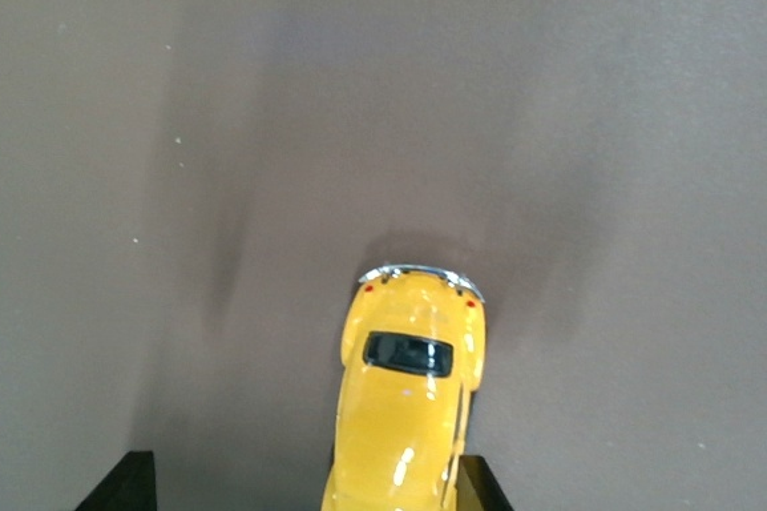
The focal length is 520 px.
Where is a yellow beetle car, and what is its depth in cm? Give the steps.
Position in the image: (414, 337)
Endpoints: (338, 408), (465, 429)
Size in the image = sqrt((465 - 338)^2 + (429 - 408)^2) = 129 px
Real size: about 4.0 cm
Depth = focal length * real size / size in the image = 520 * 4.0 / 129 = 16.1 cm
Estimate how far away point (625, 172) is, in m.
0.157
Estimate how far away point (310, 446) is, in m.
0.198
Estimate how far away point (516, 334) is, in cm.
17.3
